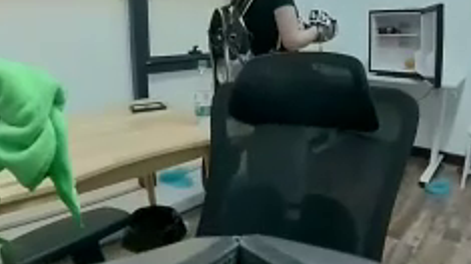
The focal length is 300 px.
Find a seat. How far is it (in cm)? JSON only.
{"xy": [309, 147], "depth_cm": 69.9}
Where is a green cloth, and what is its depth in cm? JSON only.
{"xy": [25, 143], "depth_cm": 20.9}
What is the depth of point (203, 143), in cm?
92.0
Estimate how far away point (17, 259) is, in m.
0.36
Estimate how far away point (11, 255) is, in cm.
36.1
